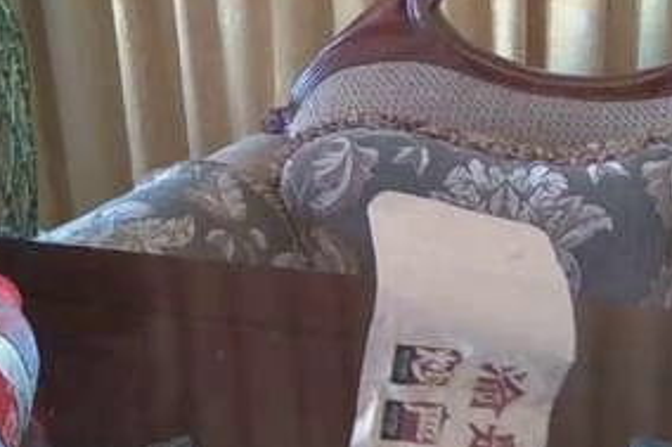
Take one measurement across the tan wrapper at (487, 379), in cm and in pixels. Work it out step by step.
Real span ≈ 6.1 cm
Opposite edges: (363, 363), (558, 389)
Span in the image = √((558 - 363)² + (389 - 363)²) = 197 px
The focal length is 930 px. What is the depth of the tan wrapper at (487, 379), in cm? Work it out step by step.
Depth = focal length × real span / span in the image = 930 × 6.1 / 197 = 28.8 cm
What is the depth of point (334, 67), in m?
1.723
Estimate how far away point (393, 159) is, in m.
1.462
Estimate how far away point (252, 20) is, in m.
2.394
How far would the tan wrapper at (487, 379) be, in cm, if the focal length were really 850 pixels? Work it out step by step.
Depth = focal length × real span / span in the image = 850 × 6.1 / 197 = 26.3 cm
